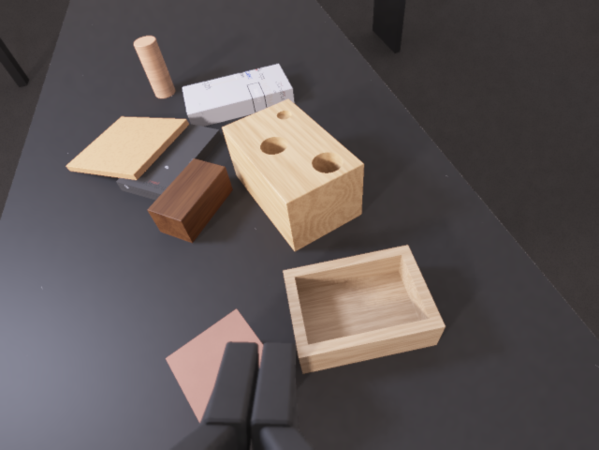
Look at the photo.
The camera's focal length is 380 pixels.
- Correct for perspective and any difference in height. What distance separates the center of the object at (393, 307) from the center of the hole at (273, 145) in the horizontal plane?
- ~16.0 cm.
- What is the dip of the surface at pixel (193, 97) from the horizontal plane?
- ~0 deg.
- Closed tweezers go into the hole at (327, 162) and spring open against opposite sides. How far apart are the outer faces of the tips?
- ~2.8 cm.
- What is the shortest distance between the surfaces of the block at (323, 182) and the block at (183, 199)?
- ~1.4 cm.
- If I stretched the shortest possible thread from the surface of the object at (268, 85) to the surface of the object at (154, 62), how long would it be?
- ~3.5 cm.
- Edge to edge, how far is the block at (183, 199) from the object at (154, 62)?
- ~20.4 cm.
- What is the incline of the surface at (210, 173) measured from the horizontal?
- ~0 deg.
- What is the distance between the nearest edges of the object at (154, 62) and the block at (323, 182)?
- ~21.8 cm.
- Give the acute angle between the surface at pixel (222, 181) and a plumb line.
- ~0 deg.
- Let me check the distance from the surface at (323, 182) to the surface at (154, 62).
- ~35.1 cm.
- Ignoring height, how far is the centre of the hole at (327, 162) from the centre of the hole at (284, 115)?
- ~8.8 cm.
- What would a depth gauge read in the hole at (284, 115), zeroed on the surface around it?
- ~0.5 cm.
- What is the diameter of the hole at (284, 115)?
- ~1.6 cm.
